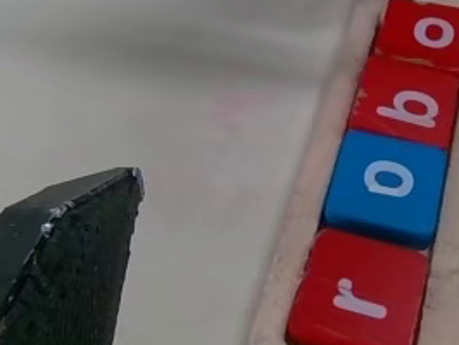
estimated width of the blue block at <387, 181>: 0.029 meters
